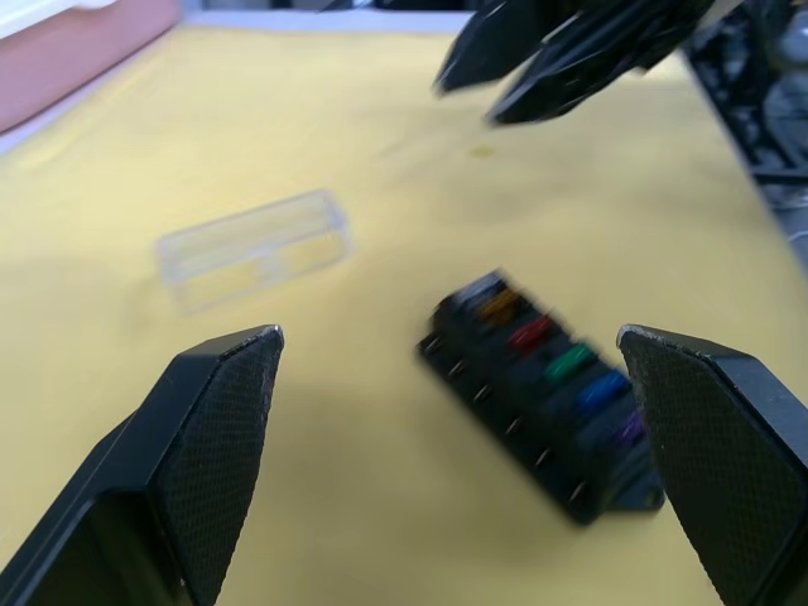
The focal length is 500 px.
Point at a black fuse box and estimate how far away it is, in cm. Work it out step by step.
Pixel: (539, 388)
Edge pixels: (453, 293), (656, 509)
Size in pixels = √((656 − 453)² + (509 − 293)²) = 296 px
Real size ≈ 9.9 cm
Depth = focal length × real size ÷ size in pixels = 500 × 9.9 ÷ 296 = 16.7 cm
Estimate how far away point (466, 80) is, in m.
0.197
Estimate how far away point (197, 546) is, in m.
0.064
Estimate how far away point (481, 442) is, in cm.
18.6
